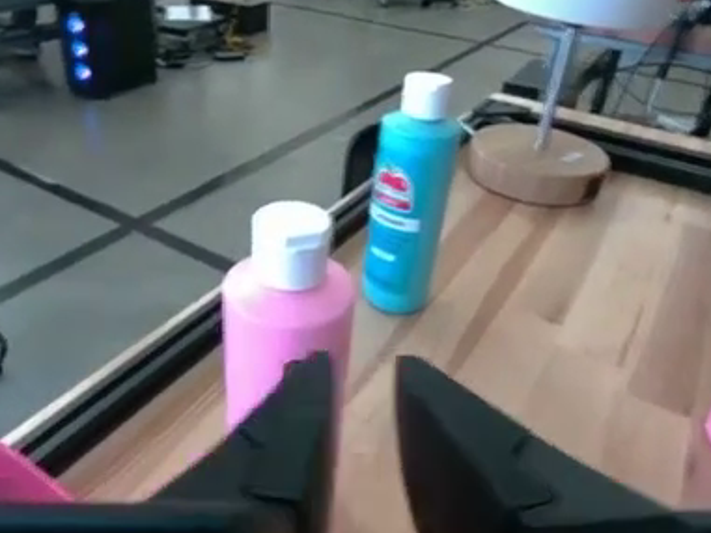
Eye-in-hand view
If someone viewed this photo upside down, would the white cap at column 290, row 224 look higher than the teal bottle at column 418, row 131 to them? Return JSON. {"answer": "yes"}
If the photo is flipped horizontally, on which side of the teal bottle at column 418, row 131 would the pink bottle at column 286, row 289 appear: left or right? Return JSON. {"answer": "right"}
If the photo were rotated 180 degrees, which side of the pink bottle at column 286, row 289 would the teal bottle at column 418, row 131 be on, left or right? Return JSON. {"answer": "left"}
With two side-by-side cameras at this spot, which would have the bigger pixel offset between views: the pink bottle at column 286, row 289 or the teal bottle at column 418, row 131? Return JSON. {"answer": "the pink bottle"}
